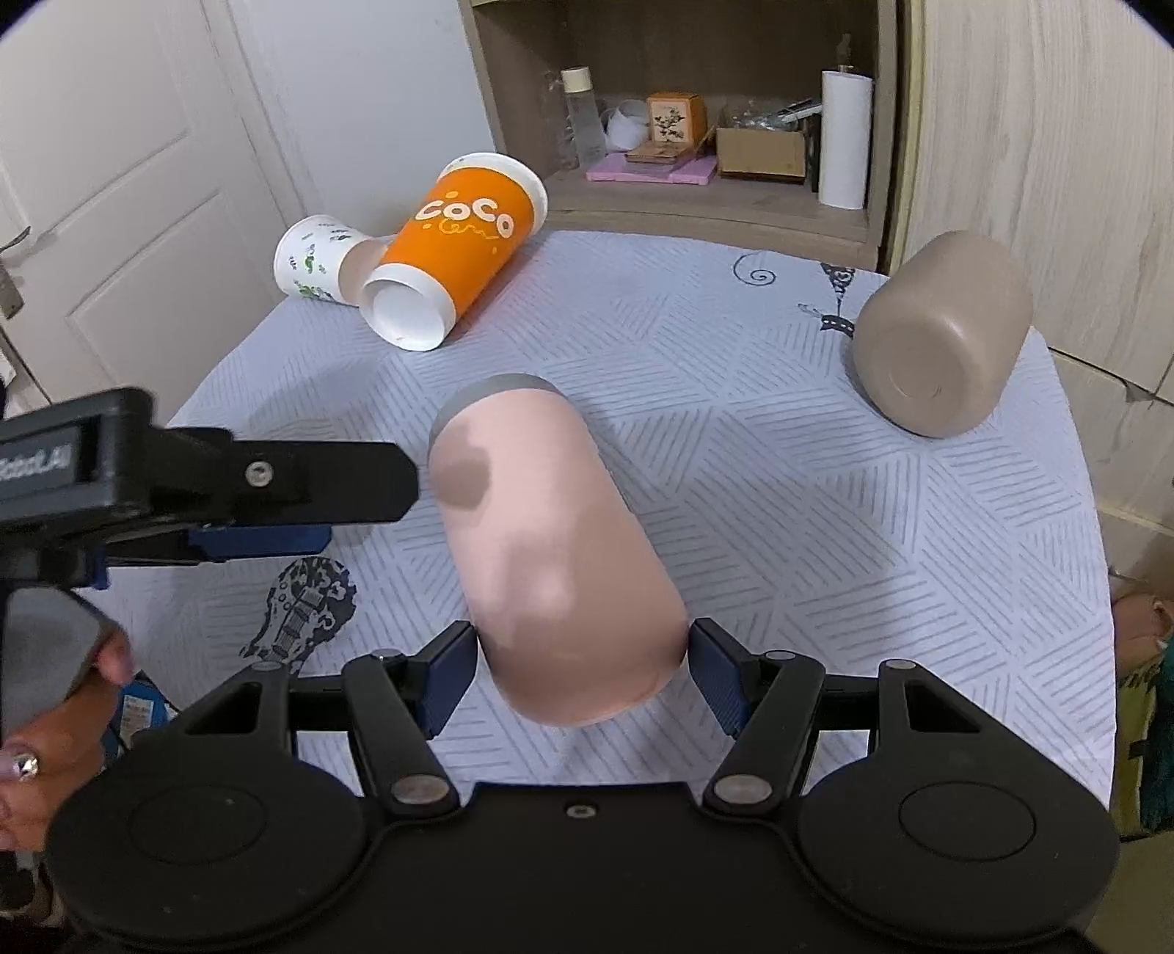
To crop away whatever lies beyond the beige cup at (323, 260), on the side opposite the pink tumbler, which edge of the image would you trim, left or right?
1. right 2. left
2. left
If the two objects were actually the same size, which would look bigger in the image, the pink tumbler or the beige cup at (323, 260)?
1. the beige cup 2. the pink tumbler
2. the pink tumbler
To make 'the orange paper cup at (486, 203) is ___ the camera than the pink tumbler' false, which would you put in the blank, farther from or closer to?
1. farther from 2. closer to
2. closer to
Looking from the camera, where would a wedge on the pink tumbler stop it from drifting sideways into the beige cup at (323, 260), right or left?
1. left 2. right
1. left
